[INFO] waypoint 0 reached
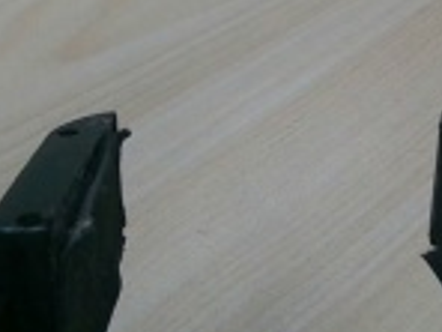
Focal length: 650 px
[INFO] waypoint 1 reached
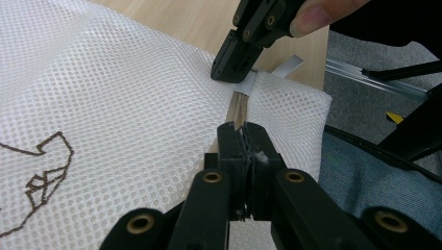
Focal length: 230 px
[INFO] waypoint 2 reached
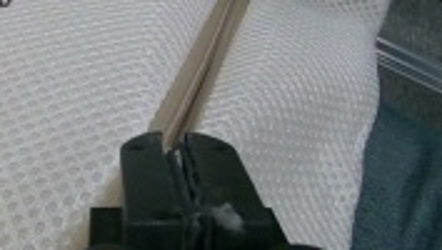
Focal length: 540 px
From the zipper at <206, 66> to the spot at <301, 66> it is 1.6 in.
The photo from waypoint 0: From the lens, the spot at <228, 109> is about 7.5 in away.
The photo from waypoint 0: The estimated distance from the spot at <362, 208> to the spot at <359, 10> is 3.0 in.
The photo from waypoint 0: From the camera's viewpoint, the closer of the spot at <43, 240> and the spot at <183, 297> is the spot at <43, 240>.
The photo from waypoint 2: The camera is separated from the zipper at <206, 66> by 8.9 in.
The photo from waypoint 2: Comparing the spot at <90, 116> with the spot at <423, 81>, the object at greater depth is the spot at <423, 81>.
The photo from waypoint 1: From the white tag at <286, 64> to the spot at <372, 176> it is 5.5 in.
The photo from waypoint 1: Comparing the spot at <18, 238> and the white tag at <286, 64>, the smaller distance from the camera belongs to the spot at <18, 238>.
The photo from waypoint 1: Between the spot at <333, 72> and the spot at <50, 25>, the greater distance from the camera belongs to the spot at <333, 72>.
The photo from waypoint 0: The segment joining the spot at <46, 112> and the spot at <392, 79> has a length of 4.2 in.
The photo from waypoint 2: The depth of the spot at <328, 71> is 9.6 in.
